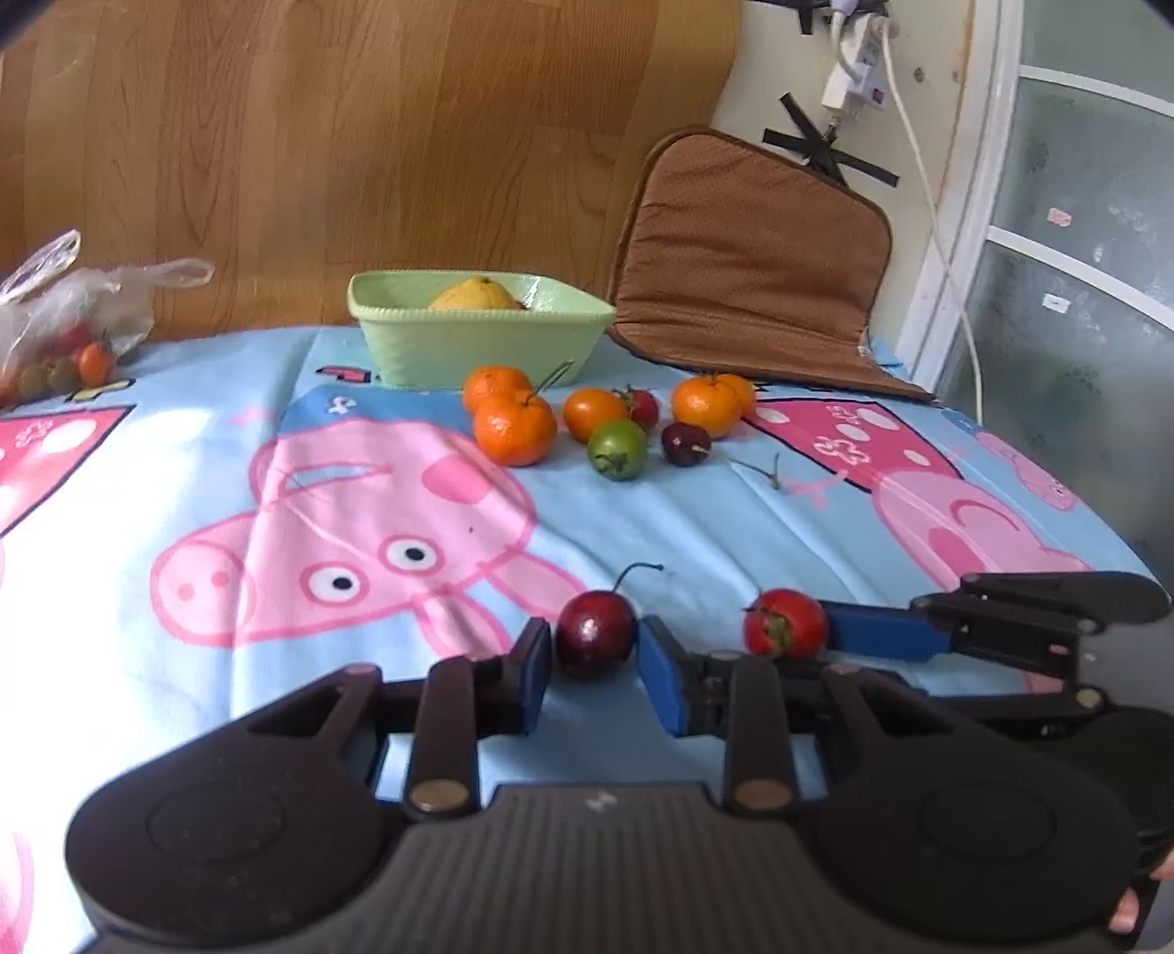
Prompt: Moving the yellow citrus fruit located at (474, 296) toward the cartoon-pig cloth located at (221, 478): is that a move to the left or to the right in this view?
Response: Left.

Prompt: Direction in the image for moving the dark red cherry to the green tomato located at (618, 448)? Answer up or down.
Response: Up.

Prompt: Compared to the brown cushion located at (749, 265), is the cartoon-pig cloth located at (221, 478) more to the left or to the right in this photo?
Response: Left.

